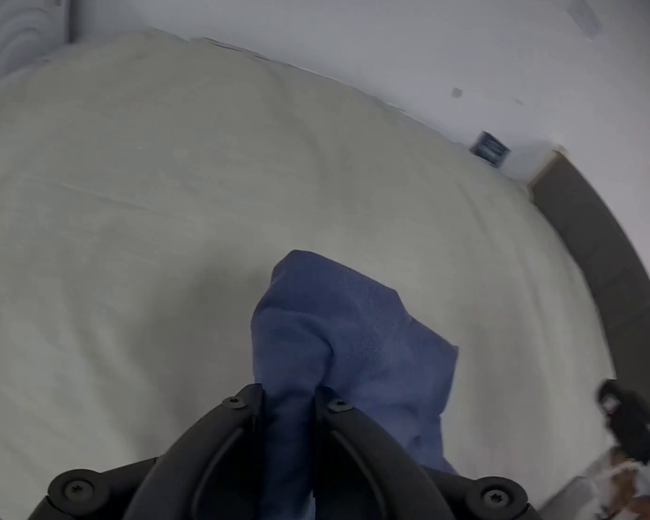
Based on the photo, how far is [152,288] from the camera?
18.2cm

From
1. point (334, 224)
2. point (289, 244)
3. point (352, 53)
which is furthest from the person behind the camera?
point (352, 53)

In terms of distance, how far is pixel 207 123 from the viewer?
33.0 centimetres

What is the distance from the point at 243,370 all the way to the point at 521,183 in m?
1.487

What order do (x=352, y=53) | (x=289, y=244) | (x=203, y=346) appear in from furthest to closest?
(x=352, y=53)
(x=289, y=244)
(x=203, y=346)

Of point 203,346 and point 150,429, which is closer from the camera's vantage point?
point 150,429

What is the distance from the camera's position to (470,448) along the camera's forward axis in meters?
0.221

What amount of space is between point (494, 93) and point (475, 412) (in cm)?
117.2

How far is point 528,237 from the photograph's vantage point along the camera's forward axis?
656mm

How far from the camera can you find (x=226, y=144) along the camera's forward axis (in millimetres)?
315

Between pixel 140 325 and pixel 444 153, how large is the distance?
33.35 inches

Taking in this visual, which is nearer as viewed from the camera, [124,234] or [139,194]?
[124,234]

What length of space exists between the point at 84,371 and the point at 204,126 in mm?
336

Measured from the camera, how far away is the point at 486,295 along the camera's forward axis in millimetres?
382

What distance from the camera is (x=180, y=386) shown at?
0.504 ft

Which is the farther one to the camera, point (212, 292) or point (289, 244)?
point (289, 244)

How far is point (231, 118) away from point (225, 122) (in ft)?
0.060

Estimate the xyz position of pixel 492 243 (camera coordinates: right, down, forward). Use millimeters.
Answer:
(353, -36, 495)

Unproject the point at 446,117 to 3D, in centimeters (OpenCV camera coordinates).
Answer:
(52.3, -59.4, 95.4)

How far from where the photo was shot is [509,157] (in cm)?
105.3

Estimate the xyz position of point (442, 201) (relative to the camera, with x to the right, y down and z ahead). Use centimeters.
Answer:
(23.1, -11.5, 48.6)

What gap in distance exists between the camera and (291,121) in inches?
16.45

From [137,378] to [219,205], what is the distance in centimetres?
18.2
